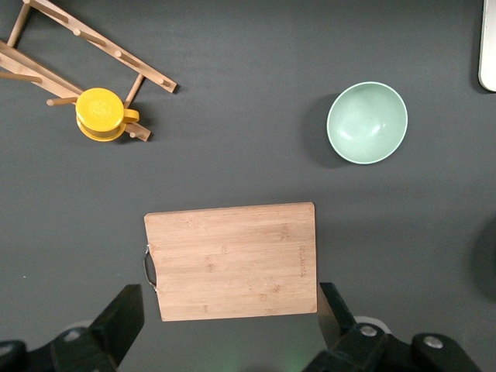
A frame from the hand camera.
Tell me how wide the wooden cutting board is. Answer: About 12.7 in across.
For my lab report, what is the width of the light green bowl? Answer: Probably around 5.1 in.
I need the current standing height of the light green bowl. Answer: It stands 1.9 in high.
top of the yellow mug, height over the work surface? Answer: Its top is 4.6 in up.
